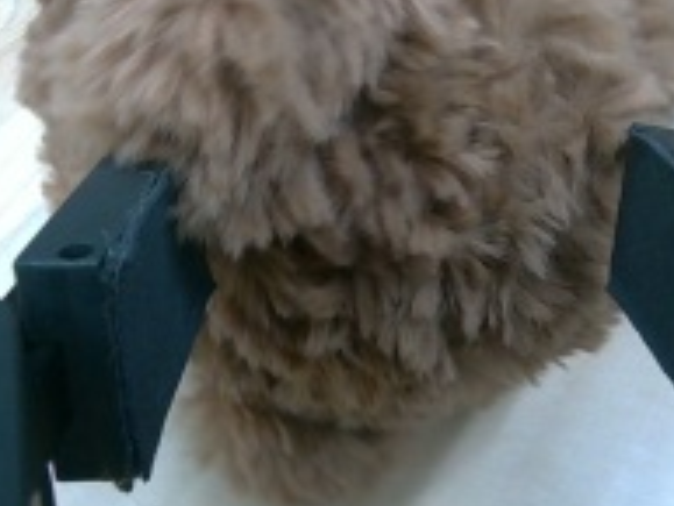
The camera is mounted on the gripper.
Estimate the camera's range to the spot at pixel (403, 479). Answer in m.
0.181 metres
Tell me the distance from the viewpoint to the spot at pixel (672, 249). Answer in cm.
9.6 centimetres
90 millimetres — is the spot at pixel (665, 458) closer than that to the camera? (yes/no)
No
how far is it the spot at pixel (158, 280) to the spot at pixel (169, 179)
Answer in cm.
1.4 centimetres
